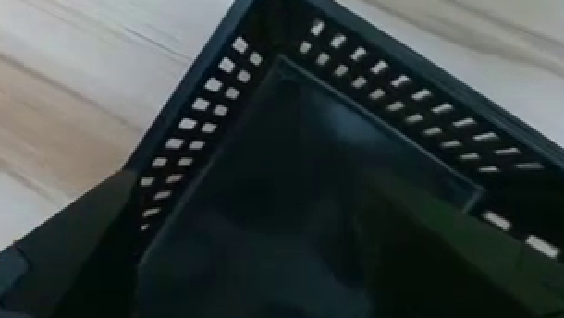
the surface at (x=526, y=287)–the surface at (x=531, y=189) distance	0.12 m.
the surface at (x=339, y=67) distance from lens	0.19 m.
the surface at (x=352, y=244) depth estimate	0.22 m.
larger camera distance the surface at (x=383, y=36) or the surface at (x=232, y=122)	The surface at (x=232, y=122).
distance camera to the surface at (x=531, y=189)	0.18 m.
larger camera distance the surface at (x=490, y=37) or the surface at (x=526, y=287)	The surface at (x=490, y=37).
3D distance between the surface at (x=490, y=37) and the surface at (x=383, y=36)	0.07 m.
